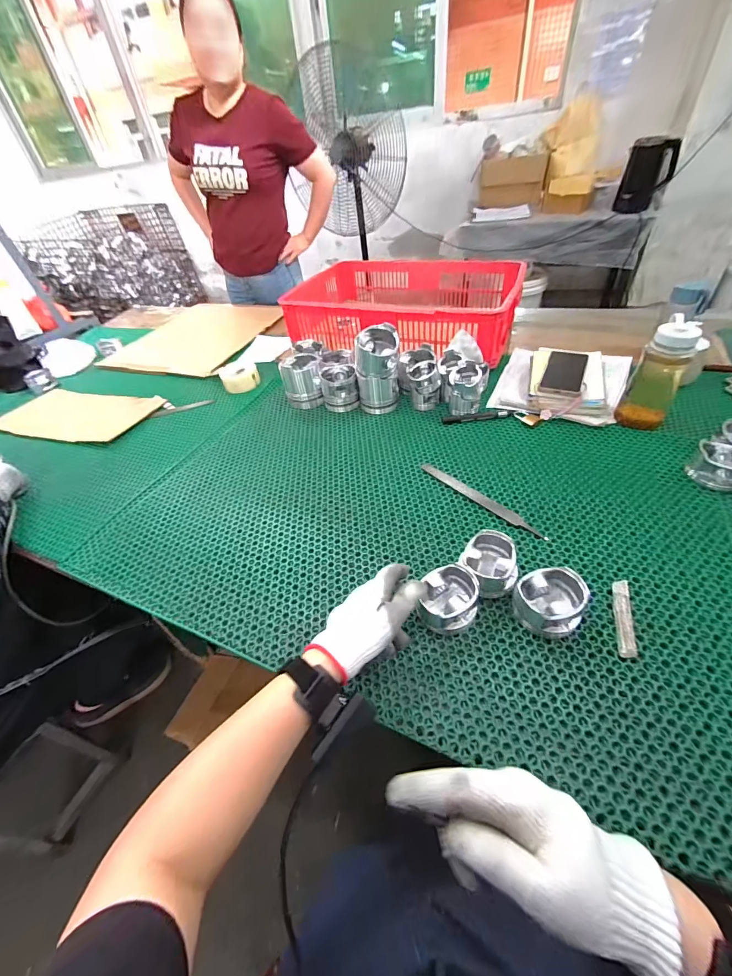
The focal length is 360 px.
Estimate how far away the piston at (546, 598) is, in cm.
43.6
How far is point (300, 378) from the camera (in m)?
0.83
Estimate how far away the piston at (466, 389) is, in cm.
76.4
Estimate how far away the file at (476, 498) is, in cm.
59.0
